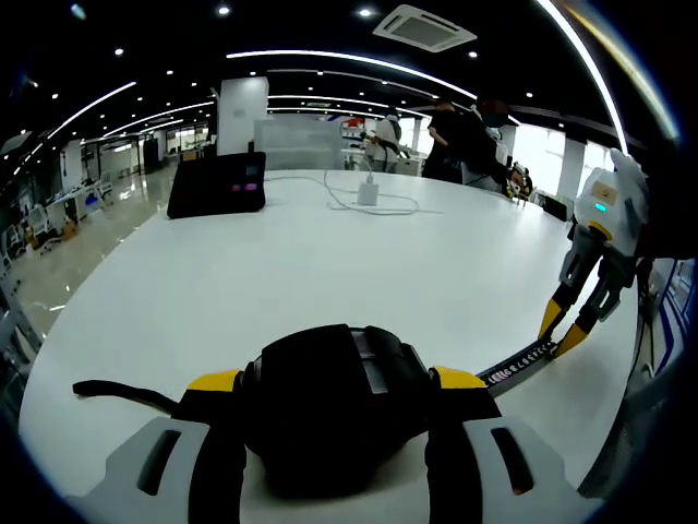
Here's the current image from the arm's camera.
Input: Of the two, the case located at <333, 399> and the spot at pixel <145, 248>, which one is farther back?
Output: The spot at pixel <145, 248> is further away.
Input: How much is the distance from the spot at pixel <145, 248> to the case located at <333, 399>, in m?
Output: Looks like 0.423m.
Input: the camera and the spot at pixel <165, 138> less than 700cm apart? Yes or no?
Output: yes
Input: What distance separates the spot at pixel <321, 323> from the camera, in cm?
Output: Estimated at 20.8cm.
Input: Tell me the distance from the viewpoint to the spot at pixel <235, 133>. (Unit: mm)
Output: Roughly 3883mm from the viewpoint.
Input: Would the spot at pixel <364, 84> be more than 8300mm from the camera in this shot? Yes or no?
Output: no
